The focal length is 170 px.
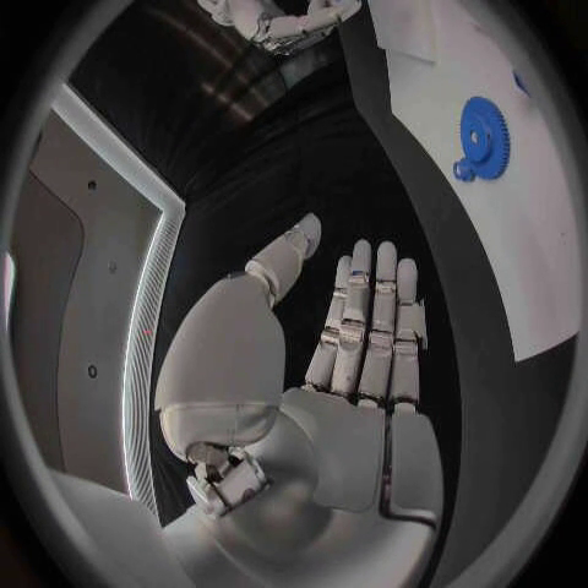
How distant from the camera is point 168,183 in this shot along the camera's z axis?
1.33 meters

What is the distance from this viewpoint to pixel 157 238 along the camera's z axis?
1357 mm

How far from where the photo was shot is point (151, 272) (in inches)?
52.53
